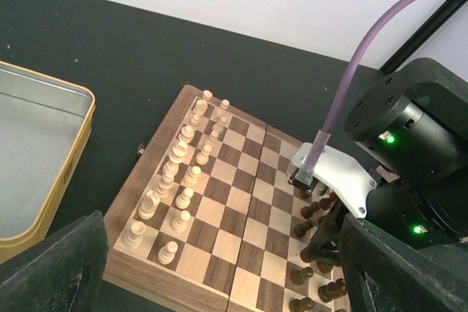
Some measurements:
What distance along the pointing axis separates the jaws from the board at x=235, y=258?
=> ~157 mm
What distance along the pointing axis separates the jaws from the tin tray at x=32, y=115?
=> ~253 mm
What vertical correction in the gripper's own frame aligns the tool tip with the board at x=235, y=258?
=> 191 mm down
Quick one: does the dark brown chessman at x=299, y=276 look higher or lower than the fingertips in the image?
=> Lower
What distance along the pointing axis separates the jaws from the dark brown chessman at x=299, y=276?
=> ~151 mm
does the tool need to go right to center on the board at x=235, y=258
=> Yes
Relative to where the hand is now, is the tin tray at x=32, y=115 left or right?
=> Left
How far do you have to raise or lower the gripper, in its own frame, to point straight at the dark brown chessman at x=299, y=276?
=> 211 mm down
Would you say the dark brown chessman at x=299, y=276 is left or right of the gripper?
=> Right
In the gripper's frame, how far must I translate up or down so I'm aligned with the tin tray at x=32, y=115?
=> 68 mm down
